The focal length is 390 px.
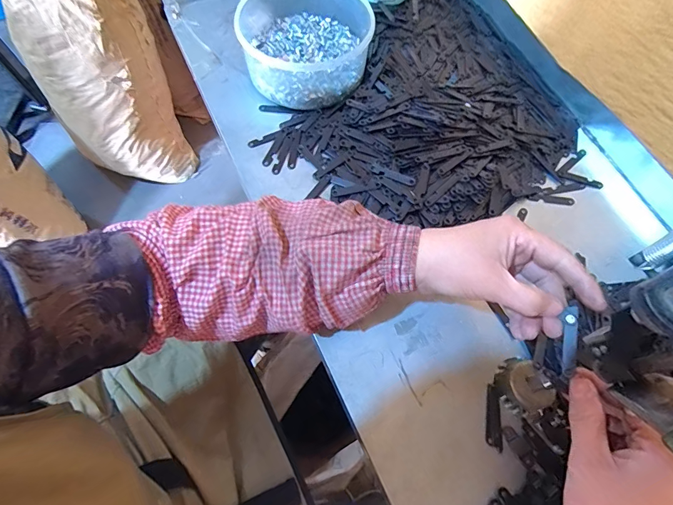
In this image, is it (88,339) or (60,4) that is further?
(60,4)

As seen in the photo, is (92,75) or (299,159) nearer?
(299,159)

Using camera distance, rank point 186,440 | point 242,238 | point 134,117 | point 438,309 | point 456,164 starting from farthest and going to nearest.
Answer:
point 134,117 > point 186,440 > point 456,164 > point 438,309 > point 242,238

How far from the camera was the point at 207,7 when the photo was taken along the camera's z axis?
526mm

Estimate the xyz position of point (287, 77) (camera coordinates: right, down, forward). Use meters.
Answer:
(-0.055, -0.194, 0.436)

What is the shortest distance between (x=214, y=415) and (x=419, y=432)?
301 millimetres

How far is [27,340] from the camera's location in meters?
0.23

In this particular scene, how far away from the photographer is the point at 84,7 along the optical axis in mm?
861

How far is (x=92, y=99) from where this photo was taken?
3.344 ft

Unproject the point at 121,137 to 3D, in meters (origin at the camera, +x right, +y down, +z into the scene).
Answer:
(-0.623, -0.332, 1.134)

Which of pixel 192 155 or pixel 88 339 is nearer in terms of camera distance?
pixel 88 339

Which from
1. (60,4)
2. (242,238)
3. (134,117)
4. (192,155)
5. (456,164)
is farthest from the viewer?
(192,155)

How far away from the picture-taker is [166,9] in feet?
1.67

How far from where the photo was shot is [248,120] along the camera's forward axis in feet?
1.48

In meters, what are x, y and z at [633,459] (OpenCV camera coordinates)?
(0.182, 0.127, 0.241)

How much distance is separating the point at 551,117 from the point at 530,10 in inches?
41.01

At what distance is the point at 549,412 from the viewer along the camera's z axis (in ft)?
1.12

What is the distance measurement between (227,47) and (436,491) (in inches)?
20.85

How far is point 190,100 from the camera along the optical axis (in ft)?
4.71

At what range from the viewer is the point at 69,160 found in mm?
1307

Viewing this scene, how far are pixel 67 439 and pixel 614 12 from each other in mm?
1461

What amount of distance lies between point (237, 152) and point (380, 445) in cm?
32.5

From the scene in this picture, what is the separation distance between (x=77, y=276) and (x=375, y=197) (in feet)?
0.88
